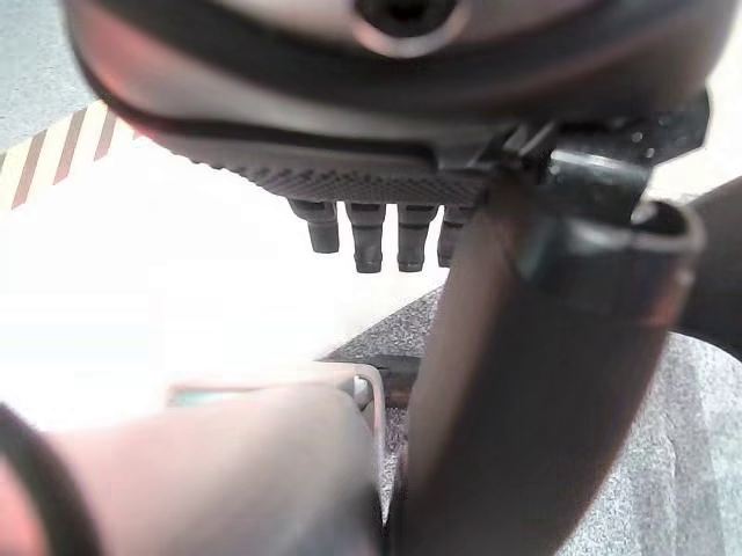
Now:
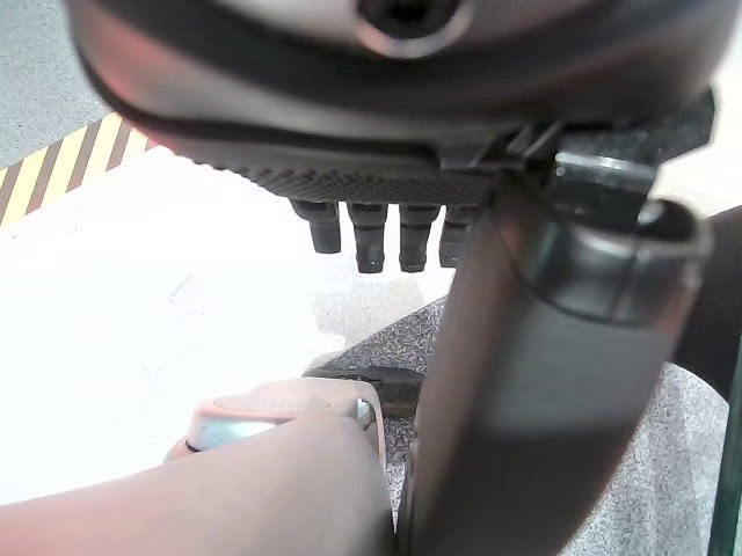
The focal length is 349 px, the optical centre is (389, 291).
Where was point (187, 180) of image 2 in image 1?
[178, 167]
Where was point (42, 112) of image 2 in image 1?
[25, 102]
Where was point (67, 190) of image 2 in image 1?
[54, 182]
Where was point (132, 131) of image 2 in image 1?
[119, 120]
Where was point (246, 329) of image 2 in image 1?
[246, 321]
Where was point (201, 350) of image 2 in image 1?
[199, 344]
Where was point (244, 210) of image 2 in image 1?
[239, 197]
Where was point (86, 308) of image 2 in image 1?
[77, 304]
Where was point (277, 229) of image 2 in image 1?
[275, 216]
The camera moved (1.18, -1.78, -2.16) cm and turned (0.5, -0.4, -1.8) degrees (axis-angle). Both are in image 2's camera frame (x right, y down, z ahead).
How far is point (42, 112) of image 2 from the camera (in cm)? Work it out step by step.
Same point in image 1: (25, 102)
Lens distortion: too large to triangulate
Estimated depth ≈ 57.9 cm
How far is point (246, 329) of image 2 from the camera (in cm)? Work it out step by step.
Same point in image 1: (246, 321)
Lens distortion: small
Corrected for the turn = (246, 321) rotated by (-0.5, 0.4, 1.8) degrees = (248, 320)
Parallax in y = 320 − 329 = -9 px, too small to triangulate
Estimated depth ≈ 55.2 cm
